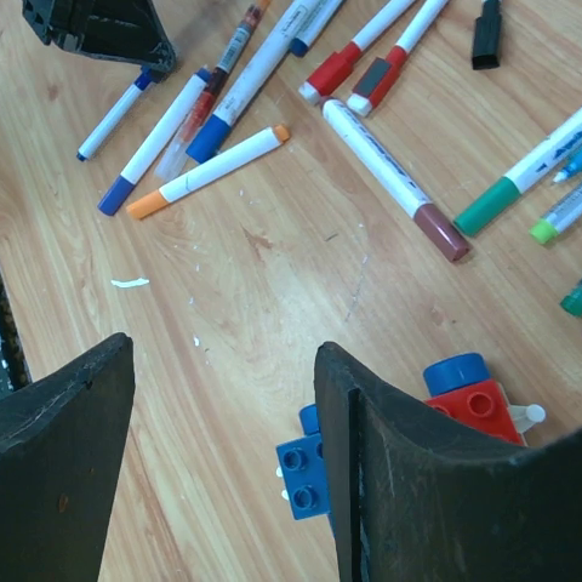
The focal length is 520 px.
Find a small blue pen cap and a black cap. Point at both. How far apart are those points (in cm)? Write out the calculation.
Small blue pen cap: pixel (215, 132), depth ≈ 33.2 cm
Black cap: pixel (489, 23), depth ≈ 25.9 cm
Difference in the image plane ≈ 14.6 cm
Depth difference = 33.2 - 25.9 = 7.3 cm
Distance = √(difference in the image plane² + depth difference²) = √(14.6² + 7.3²) = 16.3 cm
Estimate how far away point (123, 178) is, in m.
0.368
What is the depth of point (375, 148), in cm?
27.7
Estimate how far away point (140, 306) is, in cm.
34.9
